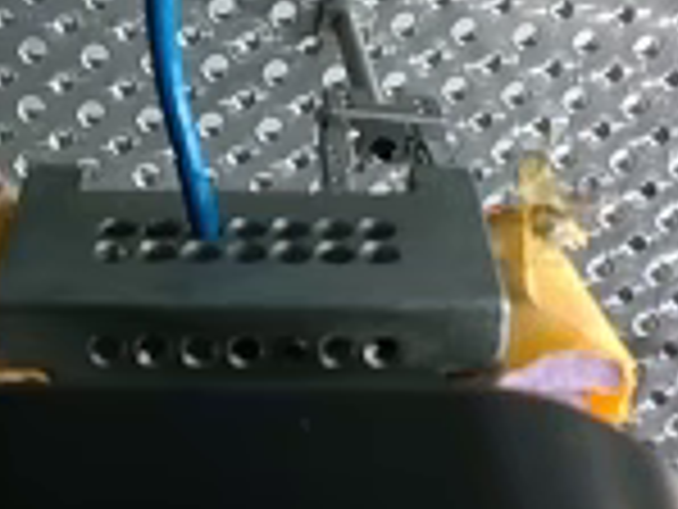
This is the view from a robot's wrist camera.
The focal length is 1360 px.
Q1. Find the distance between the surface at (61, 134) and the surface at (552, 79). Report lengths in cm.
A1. My estimate is 16.4 cm.

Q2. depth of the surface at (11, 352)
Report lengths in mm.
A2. Depth: 112 mm.

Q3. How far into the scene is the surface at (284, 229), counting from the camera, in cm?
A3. I'd estimate 12.0 cm.

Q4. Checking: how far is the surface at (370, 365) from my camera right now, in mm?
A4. Somewhere near 115 mm.

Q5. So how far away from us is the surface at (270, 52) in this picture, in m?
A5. About 0.441 m from the camera.

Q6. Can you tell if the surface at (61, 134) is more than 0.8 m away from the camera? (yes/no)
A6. no

